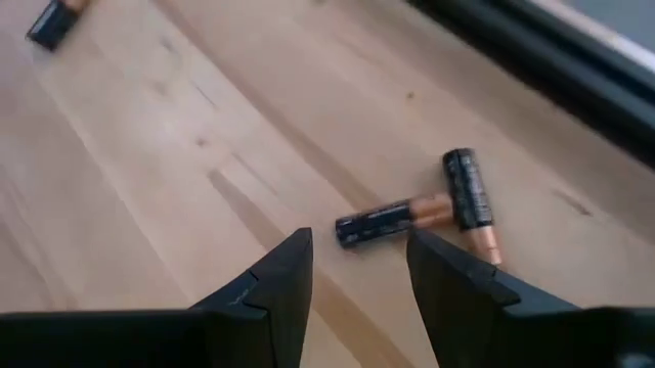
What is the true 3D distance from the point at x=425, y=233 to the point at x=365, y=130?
Around 2.6 inches.

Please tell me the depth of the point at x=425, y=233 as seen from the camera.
Around 4.0 inches.

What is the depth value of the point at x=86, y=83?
Around 7.6 inches.

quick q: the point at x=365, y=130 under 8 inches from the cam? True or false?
True.

